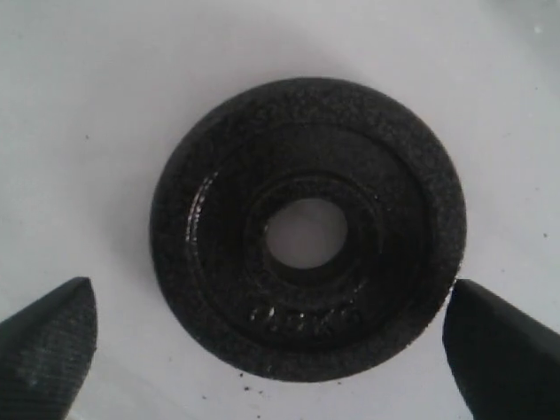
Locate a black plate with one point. 216,229
